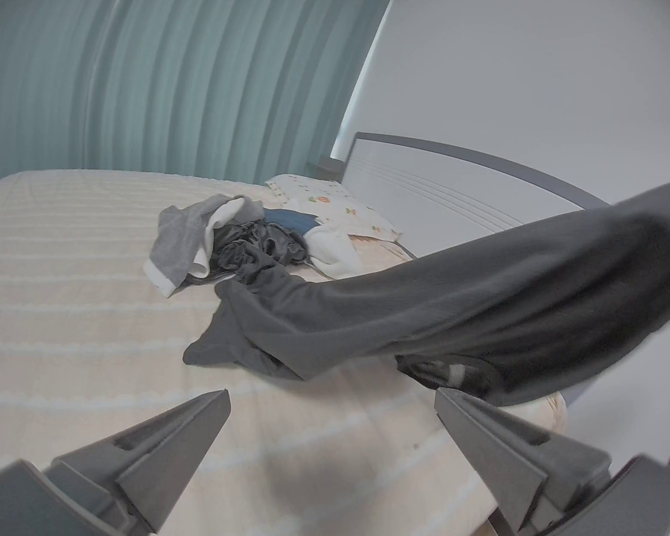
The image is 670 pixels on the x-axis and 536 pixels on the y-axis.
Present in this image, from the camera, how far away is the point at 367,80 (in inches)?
48.92

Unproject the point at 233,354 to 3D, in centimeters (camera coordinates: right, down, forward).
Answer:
(-12.5, 10.6, 24.8)

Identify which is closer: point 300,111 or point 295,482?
point 295,482

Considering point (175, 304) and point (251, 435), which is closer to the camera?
point (251, 435)

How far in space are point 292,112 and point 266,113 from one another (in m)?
0.180

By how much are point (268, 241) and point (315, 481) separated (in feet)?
1.341

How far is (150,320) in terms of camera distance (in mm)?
255

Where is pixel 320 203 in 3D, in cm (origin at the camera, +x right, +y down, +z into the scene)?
(-5.3, -23.2, 79.7)

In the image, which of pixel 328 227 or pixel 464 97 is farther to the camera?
pixel 464 97

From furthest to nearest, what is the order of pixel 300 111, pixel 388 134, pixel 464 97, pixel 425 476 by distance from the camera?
pixel 300 111
pixel 388 134
pixel 464 97
pixel 425 476

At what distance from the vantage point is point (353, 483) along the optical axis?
0.552 ft

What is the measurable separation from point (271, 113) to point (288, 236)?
128.7cm

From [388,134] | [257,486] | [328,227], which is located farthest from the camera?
[388,134]

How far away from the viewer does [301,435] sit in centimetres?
20.3

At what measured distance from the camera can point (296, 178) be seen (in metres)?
1.128

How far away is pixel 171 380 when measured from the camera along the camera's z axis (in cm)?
20.0

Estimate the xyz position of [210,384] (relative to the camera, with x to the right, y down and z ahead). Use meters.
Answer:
(-0.145, 0.134, 0.218)

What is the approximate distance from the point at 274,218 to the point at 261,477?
498 millimetres

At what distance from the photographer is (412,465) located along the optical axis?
0.198m

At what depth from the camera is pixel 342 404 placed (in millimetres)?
256

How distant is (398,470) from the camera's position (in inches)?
7.46

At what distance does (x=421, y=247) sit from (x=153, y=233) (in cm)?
83.6

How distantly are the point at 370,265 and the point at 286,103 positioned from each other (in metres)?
1.322
